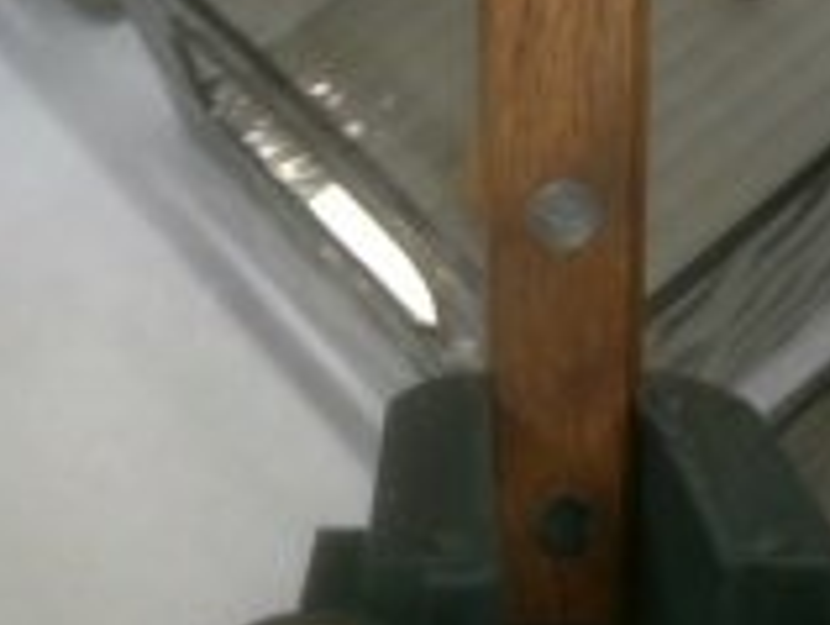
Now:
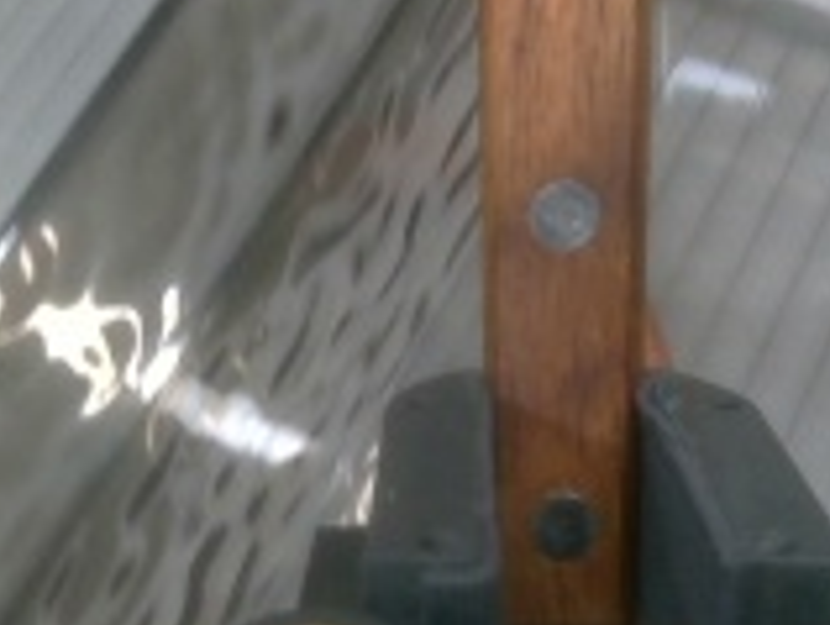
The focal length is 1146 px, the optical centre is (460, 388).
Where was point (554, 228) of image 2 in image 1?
moved
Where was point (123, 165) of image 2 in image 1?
out of view
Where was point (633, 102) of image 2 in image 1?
moved
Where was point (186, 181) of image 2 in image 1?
out of view
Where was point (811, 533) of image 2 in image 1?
on the gripper
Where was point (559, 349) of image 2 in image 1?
moved
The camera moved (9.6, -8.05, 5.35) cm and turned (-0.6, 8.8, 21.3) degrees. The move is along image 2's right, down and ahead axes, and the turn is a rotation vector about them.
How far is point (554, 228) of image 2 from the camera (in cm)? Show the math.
Same point in image 1: it moved, so can't triangulate
Depth by eye ≈ 8.1 cm
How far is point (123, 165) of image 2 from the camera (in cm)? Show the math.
Same point in image 1: out of view, so can't triangulate
Depth by eye ≈ 16.1 cm
